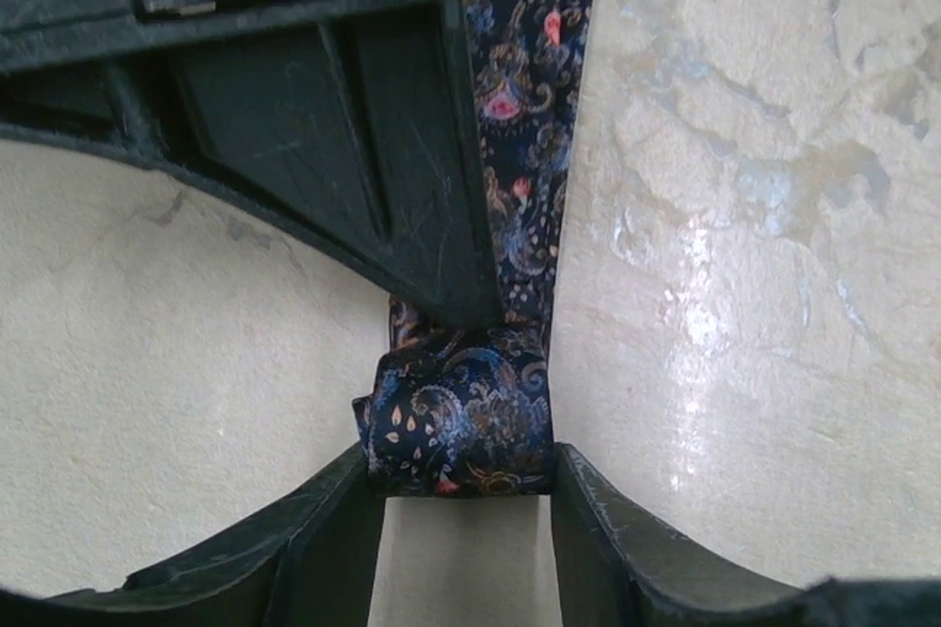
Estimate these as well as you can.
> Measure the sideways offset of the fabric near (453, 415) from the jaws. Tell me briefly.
0.2 cm to the left, approximately.
